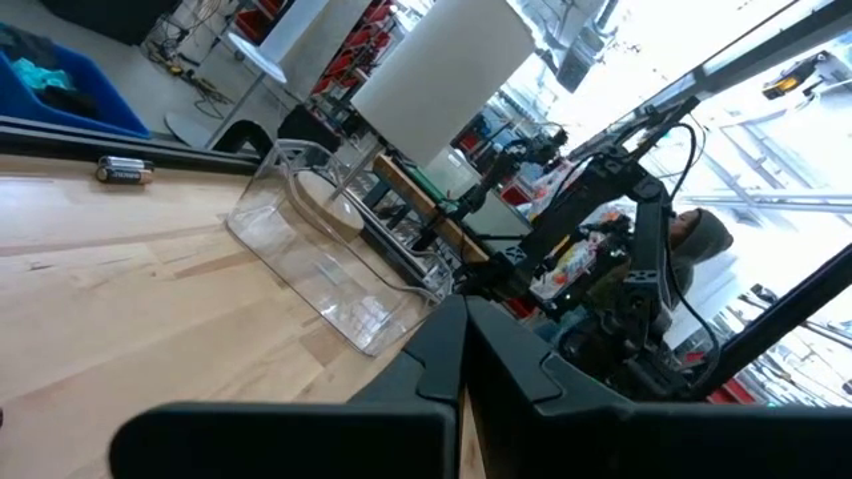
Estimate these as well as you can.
lateral gap from the fingertips to the black-and-silver battery @ (x=111, y=174) ... 28.9 cm to the left
gripper approach offset of the black-and-silver battery @ (x=111, y=174) ... 27.3 cm
